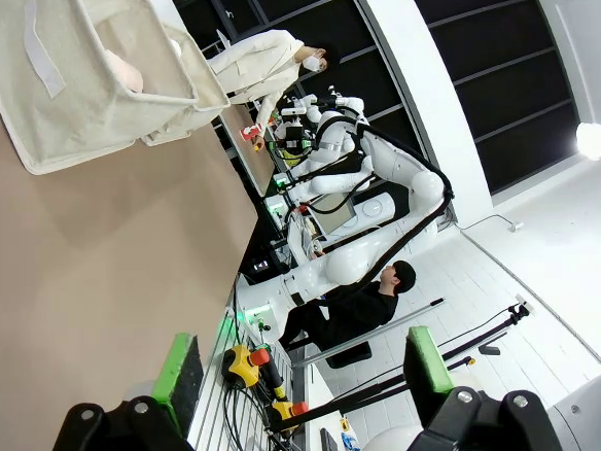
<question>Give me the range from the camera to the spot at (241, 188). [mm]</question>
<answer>1117 mm</answer>
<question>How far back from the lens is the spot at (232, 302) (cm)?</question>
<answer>105.3 cm</answer>
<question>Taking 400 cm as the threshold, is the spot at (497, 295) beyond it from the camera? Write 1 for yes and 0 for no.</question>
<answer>0</answer>
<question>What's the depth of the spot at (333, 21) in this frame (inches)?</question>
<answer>162.4 in</answer>
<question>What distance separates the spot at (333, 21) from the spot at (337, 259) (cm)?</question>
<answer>406.0 cm</answer>
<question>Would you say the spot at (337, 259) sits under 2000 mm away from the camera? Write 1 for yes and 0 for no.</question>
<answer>1</answer>
